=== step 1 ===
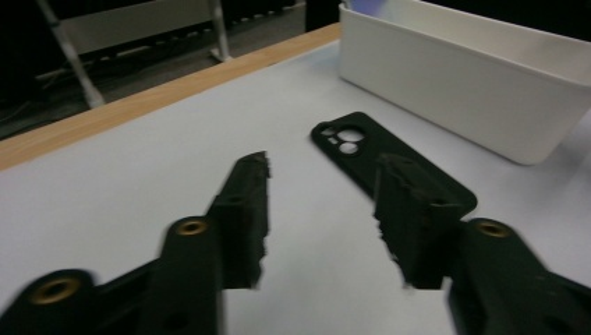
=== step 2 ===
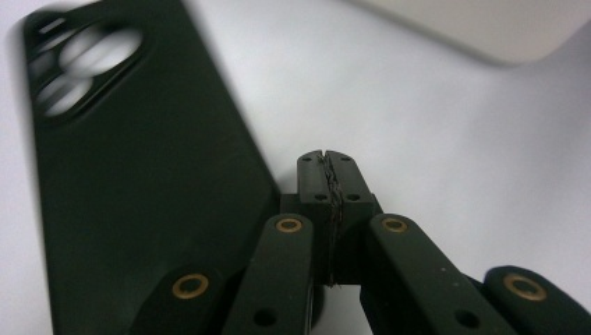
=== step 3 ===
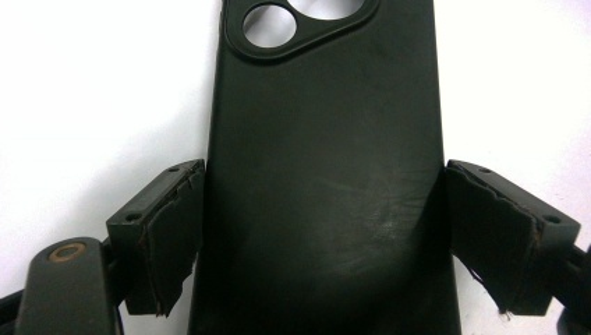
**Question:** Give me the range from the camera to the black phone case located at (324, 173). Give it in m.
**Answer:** ~0.087 meters

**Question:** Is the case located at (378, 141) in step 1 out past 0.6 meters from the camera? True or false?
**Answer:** false

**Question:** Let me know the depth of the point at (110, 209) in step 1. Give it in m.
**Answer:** ~0.267 meters

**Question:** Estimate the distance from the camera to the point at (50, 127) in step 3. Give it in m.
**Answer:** ~0.111 meters

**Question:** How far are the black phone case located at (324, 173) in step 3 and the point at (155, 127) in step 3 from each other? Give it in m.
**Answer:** ~0.066 meters

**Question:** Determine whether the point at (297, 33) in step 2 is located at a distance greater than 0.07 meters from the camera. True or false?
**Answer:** true

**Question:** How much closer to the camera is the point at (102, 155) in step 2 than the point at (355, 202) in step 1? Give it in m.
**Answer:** 0.166 meters

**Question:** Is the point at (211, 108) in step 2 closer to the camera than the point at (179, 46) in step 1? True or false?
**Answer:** true

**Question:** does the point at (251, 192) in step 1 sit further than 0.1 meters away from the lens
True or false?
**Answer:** false

